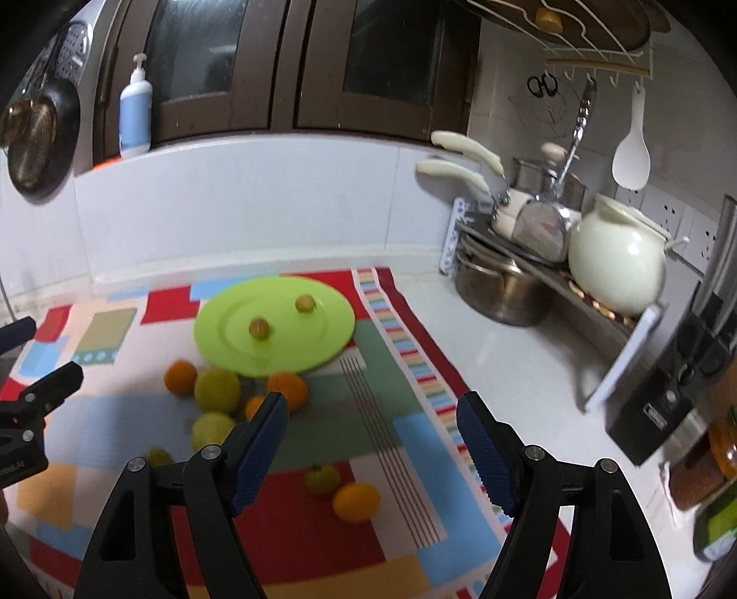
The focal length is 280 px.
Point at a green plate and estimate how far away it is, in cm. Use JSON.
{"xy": [303, 340], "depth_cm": 35.3}
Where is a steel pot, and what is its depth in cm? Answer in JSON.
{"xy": [489, 281], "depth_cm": 43.3}
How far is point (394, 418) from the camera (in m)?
0.278
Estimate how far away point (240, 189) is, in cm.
37.9
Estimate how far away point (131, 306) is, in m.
0.354
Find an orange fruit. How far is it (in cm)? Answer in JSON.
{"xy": [288, 383], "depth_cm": 25.5}
